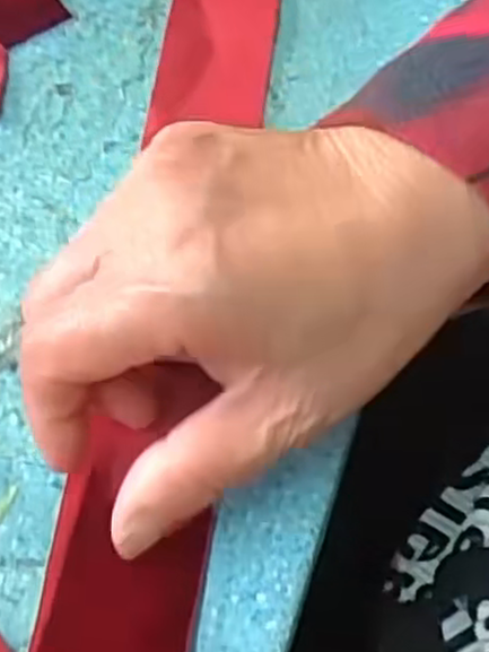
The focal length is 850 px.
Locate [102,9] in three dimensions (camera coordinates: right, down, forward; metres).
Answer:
(-0.054, -0.118, 0.318)

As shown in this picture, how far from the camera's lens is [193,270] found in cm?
19.1

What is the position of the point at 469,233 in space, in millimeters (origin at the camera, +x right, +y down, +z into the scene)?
(55, -22, 215)

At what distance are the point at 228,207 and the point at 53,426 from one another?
0.07m

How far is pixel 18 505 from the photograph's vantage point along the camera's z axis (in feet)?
0.77

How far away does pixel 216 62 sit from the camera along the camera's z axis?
0.31 metres

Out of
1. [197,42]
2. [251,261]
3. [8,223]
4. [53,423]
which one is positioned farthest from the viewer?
[197,42]

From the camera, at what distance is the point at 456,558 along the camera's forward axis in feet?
0.94

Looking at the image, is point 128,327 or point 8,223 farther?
point 8,223

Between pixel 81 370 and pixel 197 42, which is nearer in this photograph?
pixel 81 370

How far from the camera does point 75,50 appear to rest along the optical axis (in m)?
0.31

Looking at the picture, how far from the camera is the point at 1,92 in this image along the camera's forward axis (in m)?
0.30

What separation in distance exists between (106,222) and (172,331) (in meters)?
0.04

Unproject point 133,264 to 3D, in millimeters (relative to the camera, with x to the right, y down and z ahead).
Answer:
(-26, -14, 199)

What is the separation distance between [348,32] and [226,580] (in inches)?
8.12

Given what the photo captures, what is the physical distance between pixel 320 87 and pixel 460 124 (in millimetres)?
105

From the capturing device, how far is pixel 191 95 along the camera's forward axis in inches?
12.19

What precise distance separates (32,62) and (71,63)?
0.01 m

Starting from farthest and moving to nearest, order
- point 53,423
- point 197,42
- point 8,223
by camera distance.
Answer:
point 197,42 → point 8,223 → point 53,423

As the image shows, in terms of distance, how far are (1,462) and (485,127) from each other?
159 millimetres

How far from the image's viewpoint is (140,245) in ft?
0.66

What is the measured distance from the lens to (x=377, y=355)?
21.2cm

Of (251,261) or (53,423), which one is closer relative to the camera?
(251,261)
